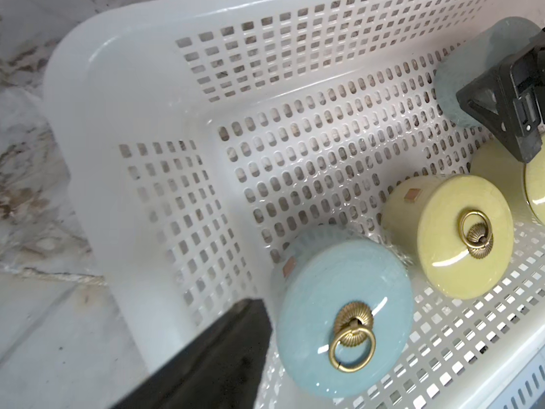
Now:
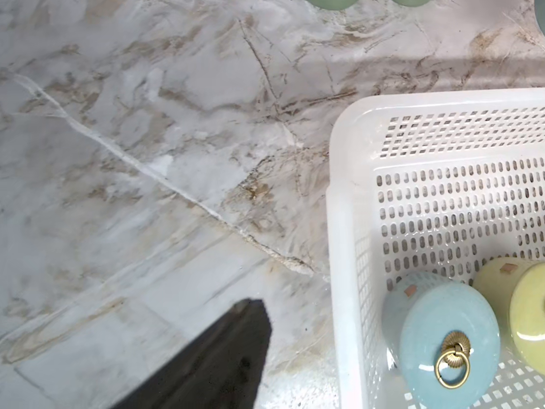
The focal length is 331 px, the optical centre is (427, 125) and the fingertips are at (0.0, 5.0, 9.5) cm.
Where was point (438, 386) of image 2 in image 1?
[336, 373]
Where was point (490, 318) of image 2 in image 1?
[393, 266]
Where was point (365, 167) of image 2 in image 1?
[176, 122]
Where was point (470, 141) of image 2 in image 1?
[338, 51]
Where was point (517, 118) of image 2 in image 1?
[389, 6]
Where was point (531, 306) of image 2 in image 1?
[442, 232]
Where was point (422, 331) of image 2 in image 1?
[305, 320]
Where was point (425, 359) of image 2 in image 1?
[315, 350]
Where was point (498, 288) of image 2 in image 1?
[404, 219]
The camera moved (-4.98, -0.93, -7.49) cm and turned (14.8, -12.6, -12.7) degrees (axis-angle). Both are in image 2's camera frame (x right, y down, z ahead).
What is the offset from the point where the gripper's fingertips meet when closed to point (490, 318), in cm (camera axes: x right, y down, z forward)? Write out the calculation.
Match in image 1: (393, 266)
Lens distortion: small
Corrected for the turn = (393, 266) rotated by (-14.8, 12.6, 12.7) degrees = (421, 375)
Disparity in x = 421 - 490 = -69 px
Pixels from centre = 421 - 427 = -6 px
Depth = (focal length * move right - pixels from centre * move ahead) / disparity = (331 * (-4.98) - (-6) * (-7.49)) / (-69) = (-1648.38 - 44.94) / (-69) = -1693.32 / (-69) = 24.5 cm
Right of the camera ≈ 4.7 cm
Down from the camera ≈ 13.3 cm
Offset = (right, down, depth) - fingertips = (4.7, 13.3, 24.5) - (0.0, 5.0, 9.5) = (4.7, 8.3, 15.0) cm
Would closing now pinch that exact spot? no
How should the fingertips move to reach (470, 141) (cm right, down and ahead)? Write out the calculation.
Match in image 1: (338, 51)
Lens distortion: small
Corrected for the turn = (338, 51) rotated by (-14.8, 12.6, 12.7) degrees = (422, 129)
Disparity in x = 422 - 470 = -48 px
Pixels from centre = 422 - 427 = -5 px
Depth = (focal length * move right - pixels from centre * move ahead) / disparity = (331 * (-4.98) - (-5) * (-7.49)) / (-48) = (-1648.38 - 37.45) / (-48) = -1685.83 / (-48) = 35.1 cm
Right of the camera = (x - centre x) * depth / focal length = (470 - 427) * 35.1 / 331 = 4.6 cm
Down from the camera = (y - centre y) * depth / focal length = (141 - 125) * 35.1 / 331 = 1.7 cm
Offset = (right, down, depth) - fingertips = (4.6, 1.7, 35.1) - (0.0, 5.0, 9.5) = (4.6, -3.3, 25.6) cm
Would closing now pinch that exact spot? no
